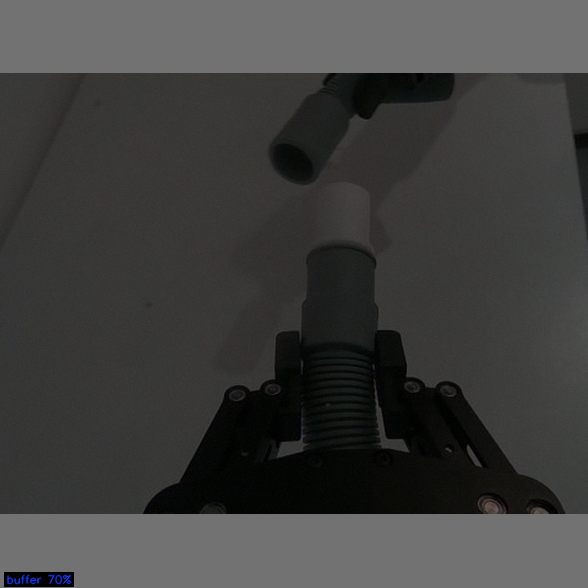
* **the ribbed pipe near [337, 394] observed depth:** 144 mm
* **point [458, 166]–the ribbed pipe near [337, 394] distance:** 274 mm
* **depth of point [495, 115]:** 377 mm
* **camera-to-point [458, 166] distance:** 360 mm
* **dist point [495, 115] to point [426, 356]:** 214 mm
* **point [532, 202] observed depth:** 335 mm
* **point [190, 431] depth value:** 321 mm
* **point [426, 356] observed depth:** 300 mm
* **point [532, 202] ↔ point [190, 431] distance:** 285 mm
